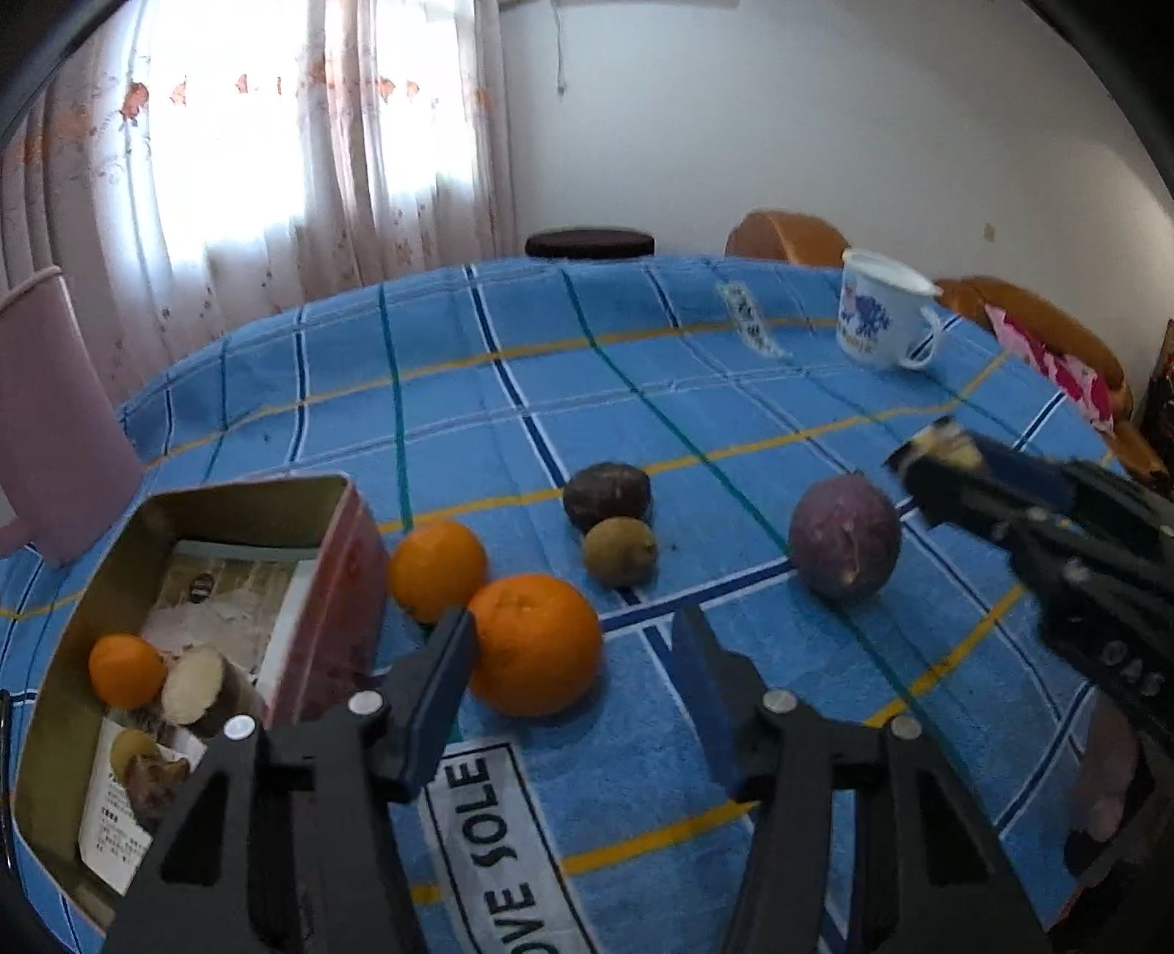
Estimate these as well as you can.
[INFO] the kiwi grasp width: 3 centimetres
[INFO] camera depth of the pink tin box: 14 centimetres
[INFO] which farther the dark passion fruit at column 608, row 494 vs the purple round fruit at column 843, row 547: The dark passion fruit
